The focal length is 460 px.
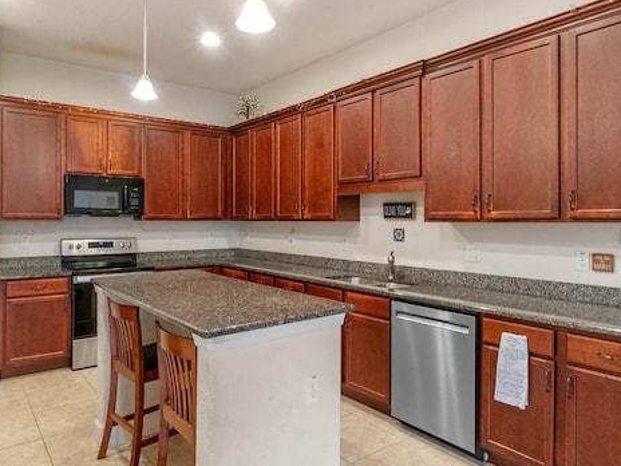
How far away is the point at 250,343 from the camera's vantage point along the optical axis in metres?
1.92

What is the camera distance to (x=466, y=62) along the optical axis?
300 cm

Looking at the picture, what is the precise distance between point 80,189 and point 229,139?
1.81 meters

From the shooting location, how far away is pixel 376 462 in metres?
2.75

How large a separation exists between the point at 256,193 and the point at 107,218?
166cm

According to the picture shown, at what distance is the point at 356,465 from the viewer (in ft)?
8.93

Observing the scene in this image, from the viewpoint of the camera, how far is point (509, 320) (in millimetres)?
2568

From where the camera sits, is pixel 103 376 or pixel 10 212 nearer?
pixel 103 376

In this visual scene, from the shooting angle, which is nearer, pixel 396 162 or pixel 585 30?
pixel 585 30

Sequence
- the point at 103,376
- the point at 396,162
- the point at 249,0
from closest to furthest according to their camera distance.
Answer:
the point at 249,0
the point at 103,376
the point at 396,162

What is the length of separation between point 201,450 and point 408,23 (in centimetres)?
346

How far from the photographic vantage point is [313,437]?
7.02 ft

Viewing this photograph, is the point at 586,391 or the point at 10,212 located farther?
the point at 10,212

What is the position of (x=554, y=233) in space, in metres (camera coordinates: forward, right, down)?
(2.89, 1.50, 0.00)

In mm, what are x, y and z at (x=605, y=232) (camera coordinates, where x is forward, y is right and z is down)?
(2676, 1673, -8)

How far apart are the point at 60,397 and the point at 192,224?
8.21 ft

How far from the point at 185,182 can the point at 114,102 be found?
1.17 meters

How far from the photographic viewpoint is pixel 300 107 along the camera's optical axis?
14.4 feet

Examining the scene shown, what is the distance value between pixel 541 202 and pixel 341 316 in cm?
140

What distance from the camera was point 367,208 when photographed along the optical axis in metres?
4.20

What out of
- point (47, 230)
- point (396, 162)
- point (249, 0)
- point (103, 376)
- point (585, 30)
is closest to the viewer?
point (249, 0)

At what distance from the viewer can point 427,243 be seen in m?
3.66

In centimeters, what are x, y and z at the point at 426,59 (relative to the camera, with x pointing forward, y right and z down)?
(332, 84, -127)
